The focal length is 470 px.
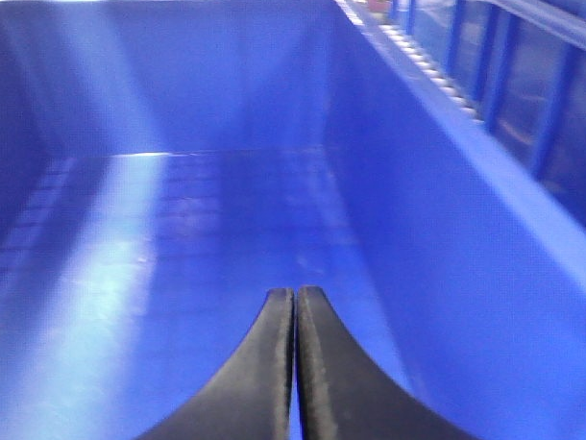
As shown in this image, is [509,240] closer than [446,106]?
Yes

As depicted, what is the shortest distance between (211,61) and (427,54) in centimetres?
45.1

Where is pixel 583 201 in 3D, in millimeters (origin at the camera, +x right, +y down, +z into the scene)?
(243, -16, 400)

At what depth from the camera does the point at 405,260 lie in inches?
11.74

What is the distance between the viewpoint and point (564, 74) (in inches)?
15.83

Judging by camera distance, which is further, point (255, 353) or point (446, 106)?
point (446, 106)

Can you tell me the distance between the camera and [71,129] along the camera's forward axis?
51.6cm

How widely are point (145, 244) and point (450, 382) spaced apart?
27.7 cm

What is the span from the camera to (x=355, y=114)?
15.77 inches

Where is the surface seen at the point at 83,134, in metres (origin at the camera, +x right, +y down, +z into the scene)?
(-0.231, -0.094, 0.521)

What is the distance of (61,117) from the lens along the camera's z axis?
0.506 metres

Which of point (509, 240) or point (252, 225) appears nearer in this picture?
point (509, 240)

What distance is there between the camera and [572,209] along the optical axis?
41.9 cm

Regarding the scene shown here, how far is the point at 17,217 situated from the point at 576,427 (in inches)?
18.14

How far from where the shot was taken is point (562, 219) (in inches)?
6.74

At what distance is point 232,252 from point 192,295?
5.7 cm

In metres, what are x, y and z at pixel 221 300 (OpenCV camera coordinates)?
(-0.055, 0.061, 0.364)

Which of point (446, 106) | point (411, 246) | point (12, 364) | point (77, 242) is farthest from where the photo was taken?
point (77, 242)

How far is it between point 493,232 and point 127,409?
23.2cm

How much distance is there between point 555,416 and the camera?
0.164 metres

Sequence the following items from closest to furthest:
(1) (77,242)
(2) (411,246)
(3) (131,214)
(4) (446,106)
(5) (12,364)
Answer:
(4) (446,106) < (2) (411,246) < (5) (12,364) < (1) (77,242) < (3) (131,214)

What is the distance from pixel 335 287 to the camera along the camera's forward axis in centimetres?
37.4

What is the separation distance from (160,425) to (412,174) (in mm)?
238
